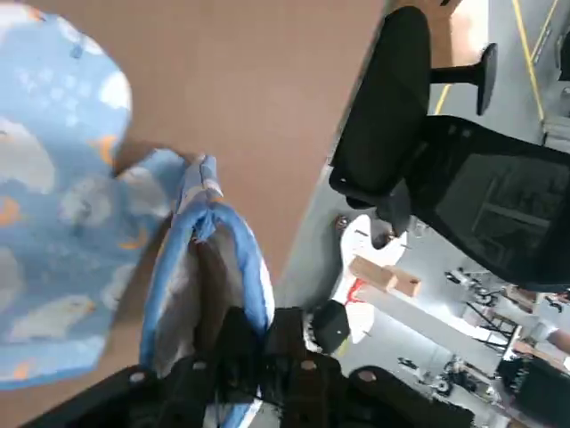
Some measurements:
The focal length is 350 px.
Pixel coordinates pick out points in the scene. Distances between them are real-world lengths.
**Question:** Distance of the spot at pixel (x=403, y=163) relative to the spot at pixel (x=401, y=35)?
**Answer:** 43.6 centimeters

**Question:** How much distance lies between the spot at pixel (x=184, y=37) and the spot at pixel (x=308, y=286), point to point?
**Answer:** 171.2 centimeters

**Question:** Estimate how far from the lens the spot at pixel (x=403, y=163) is.
**Answer:** 125.3 centimeters

**Question:** Quick one: depth of the spot at pixel (x=337, y=290)?
**Answer:** 192.0 centimeters

**Question:** Please identify which of the spot at pixel (x=308, y=286) and the spot at pixel (x=401, y=35) is nearest the camera.
**Answer:** the spot at pixel (x=401, y=35)

**Question:** What distance is the spot at pixel (x=184, y=37) from the camera at?
**Answer:** 27.7 centimeters

**Question:** More than 50 centimeters between the camera and the spot at pixel (x=417, y=78)? Answer yes or no.
**Answer:** yes

